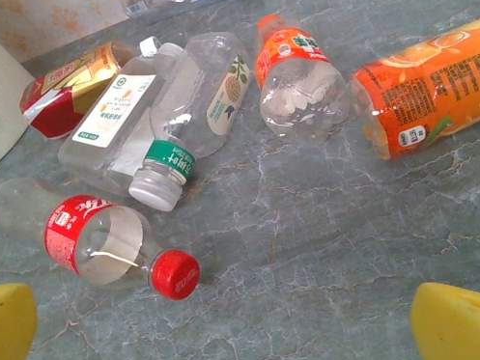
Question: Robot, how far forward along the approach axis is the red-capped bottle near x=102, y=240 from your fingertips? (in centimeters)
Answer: about 14.6 cm

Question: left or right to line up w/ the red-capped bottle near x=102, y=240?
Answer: left

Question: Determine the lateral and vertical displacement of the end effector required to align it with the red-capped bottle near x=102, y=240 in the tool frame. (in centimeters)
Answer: left: 8.5 cm, then down: 9.6 cm

